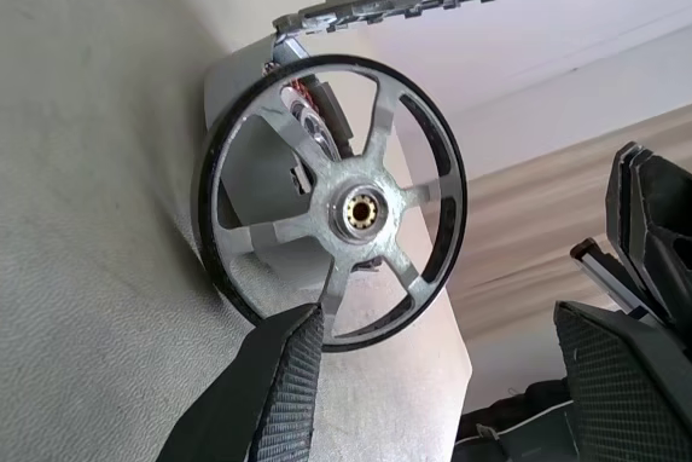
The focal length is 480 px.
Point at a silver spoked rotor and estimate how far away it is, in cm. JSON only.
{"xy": [355, 204], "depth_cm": 13.6}
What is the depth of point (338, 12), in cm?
13.3
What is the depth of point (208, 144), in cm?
12.2
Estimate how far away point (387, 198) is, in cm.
13.9
